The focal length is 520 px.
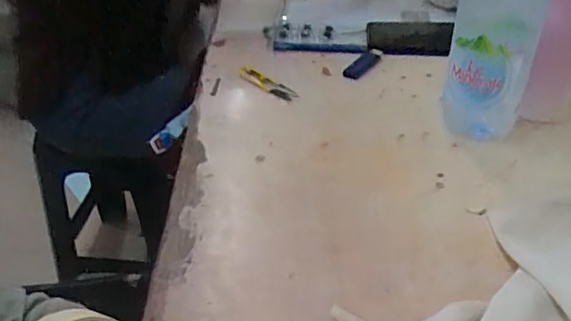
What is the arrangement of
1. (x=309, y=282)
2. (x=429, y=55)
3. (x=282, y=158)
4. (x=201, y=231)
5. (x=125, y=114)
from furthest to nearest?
1. (x=125, y=114)
2. (x=429, y=55)
3. (x=282, y=158)
4. (x=201, y=231)
5. (x=309, y=282)

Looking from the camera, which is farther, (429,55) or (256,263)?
(429,55)

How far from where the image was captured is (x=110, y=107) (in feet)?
3.545

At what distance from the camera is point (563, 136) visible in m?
0.582

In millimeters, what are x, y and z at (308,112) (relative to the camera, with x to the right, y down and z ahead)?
(28, -59, 639)

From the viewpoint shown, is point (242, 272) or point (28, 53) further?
point (28, 53)

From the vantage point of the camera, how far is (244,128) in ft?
2.066

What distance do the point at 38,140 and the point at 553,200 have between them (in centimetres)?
108.8

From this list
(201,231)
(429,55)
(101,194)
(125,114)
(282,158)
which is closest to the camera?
(201,231)

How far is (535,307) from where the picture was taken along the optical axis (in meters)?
0.378

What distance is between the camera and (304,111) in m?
0.646

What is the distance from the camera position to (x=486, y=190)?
1.671 feet

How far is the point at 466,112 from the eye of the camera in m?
0.570

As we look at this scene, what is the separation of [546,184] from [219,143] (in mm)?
348

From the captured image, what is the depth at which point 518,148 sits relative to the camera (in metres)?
0.568

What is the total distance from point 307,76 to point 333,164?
0.598ft

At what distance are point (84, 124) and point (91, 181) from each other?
405 millimetres

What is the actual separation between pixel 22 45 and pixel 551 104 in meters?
1.060

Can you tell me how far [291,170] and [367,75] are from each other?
203 millimetres

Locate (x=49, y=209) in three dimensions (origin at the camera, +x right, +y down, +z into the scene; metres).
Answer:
(-0.559, 0.117, 1.238)

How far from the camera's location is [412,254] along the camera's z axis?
0.453 metres

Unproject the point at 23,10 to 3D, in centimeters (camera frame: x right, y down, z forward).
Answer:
(-56.7, -32.4, 113.3)

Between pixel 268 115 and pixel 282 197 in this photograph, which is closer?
pixel 282 197
